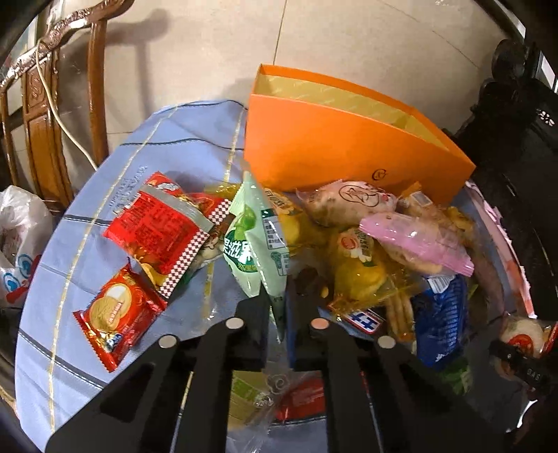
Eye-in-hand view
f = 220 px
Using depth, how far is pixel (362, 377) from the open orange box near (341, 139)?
About 20.0 cm apart.
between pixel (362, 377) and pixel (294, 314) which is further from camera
That's pixel (294, 314).
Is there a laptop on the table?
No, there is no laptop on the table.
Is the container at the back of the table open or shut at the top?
It is open at the top.
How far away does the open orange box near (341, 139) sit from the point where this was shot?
The open orange box near (341, 139) sits about 19.3 cm away.
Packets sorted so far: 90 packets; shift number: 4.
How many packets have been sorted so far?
90 packets
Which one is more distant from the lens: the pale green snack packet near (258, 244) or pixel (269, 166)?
The more distant is pixel (269, 166).
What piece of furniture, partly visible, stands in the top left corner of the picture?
Chair
